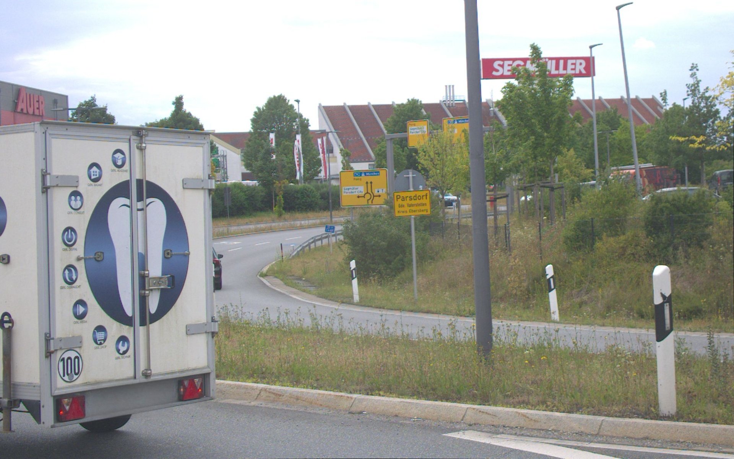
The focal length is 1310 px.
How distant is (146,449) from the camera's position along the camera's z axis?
8.74 metres

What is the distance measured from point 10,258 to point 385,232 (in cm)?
3630

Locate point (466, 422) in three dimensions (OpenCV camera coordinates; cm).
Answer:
(72, 140, 932)

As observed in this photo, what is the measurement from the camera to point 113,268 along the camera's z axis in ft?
24.6

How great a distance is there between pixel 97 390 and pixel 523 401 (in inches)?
143

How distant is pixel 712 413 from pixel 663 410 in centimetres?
34

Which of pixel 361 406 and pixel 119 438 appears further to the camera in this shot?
pixel 361 406

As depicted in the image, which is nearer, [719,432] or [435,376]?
[719,432]

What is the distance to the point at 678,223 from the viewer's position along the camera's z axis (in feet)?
93.7

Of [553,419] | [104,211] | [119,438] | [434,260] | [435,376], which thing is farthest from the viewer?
[434,260]

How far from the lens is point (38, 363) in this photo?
7.59m

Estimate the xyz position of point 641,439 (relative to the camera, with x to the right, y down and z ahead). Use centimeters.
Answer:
(178, 137, 839)

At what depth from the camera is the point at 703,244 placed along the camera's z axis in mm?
28351

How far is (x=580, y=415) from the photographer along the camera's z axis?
9.08 metres

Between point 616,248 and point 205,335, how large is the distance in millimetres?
22411

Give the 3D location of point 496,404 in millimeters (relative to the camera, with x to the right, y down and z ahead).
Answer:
(983, 1330, 9755)

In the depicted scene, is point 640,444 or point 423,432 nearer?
point 640,444

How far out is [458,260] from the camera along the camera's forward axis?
1622 inches

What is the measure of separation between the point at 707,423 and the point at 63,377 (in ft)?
13.4

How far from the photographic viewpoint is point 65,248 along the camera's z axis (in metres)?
7.44

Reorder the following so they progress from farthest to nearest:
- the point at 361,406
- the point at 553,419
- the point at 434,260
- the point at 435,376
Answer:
the point at 434,260, the point at 435,376, the point at 361,406, the point at 553,419

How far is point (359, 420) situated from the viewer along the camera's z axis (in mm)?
9785

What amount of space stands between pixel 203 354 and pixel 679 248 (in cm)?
2162
